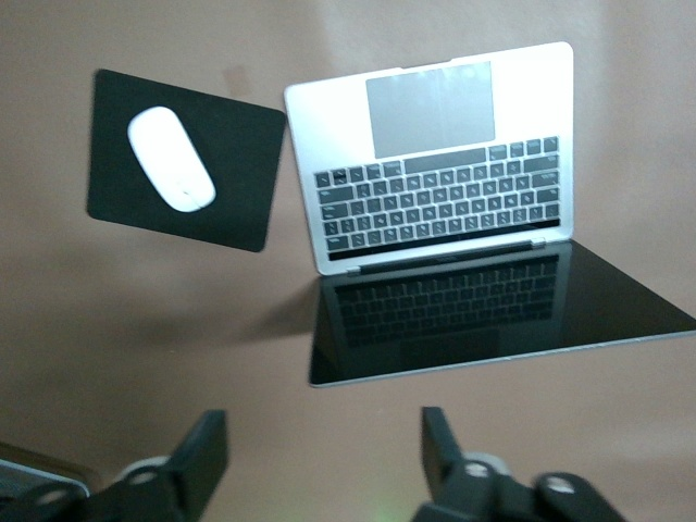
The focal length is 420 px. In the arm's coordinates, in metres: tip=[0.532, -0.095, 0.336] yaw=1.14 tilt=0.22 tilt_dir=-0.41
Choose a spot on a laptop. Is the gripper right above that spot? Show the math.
Laptop: pixel (440, 162)
Spot straight below the gripper: (340, 231)
Error right in the picture: about 0.112 m
Error up in the picture: about 0.075 m
Picture right, in the arm's axes = (cos(yaw), sin(yaw)) = (cos(1.14), sin(1.14)) = (0.418, 0.909)
Picture up, in the arm's axes = (-sin(yaw), cos(yaw)) = (-0.909, 0.418)
Move = error right * picture right + error up * picture up = 0.112 * (0.418, 0.909) + 0.075 * (-0.909, 0.418) = (-0.021, 0.133) m
Goal = tip + move = (0.532, -0.095) + (-0.021, 0.133) = (0.511, 0.038) m
Length of the move = sqrt((-0.021)^2 + 0.133^2) = 0.135 m
Lined up (within 0.02 m)? 0.135 >= 0.02, so no
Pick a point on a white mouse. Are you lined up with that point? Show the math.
White mouse: pixel (160, 141)
Spot straight below the gripper: (340, 231)
Error right in the picture: about -0.187 m
Error up in the picture: about 0.102 m
Picture right, in the arm's axes = (cos(yaw), sin(yaw)) = (cos(1.14), sin(1.14)) = (0.418, 0.909)
Picture up, in the arm's axes = (-sin(yaw), cos(yaw)) = (-0.909, 0.418)
Move = error right * picture right + error up * picture up = -0.187 * (0.418, 0.909) + 0.102 * (-0.909, 0.418) = (-0.171, -0.127) m
Goal = tip + move = (0.532, -0.095) + (-0.171, -0.127) = (0.361, -0.222) m
Length of the move = sqrt((-0.171)^2 + (-0.127)^2) = 0.213 m
Lined up (within 0.02 m)? 0.213 >= 0.02, so no
